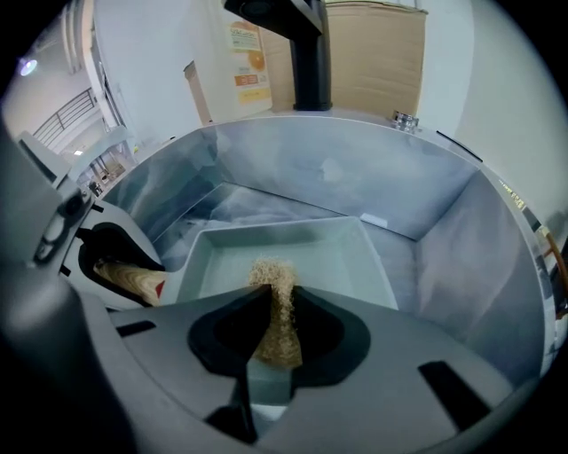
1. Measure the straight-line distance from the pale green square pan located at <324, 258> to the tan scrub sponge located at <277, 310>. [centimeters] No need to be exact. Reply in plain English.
Measured in 3D, the distance from the pale green square pan located at <324, 258> to the tan scrub sponge located at <277, 310> is 8 cm.
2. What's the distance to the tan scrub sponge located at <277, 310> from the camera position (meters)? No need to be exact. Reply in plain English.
The distance between the lens and the tan scrub sponge located at <277, 310> is 0.10 m.
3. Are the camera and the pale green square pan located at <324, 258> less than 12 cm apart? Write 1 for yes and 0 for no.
0
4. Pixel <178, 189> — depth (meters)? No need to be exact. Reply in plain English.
The camera is separated from pixel <178, 189> by 0.22 m.
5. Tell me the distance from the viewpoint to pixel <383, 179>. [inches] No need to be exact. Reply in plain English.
From where the picture was taken, pixel <383, 179> is about 5 in away.
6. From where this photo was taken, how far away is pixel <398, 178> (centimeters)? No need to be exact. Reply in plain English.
Pixel <398, 178> lies at roughly 12 cm from the camera.
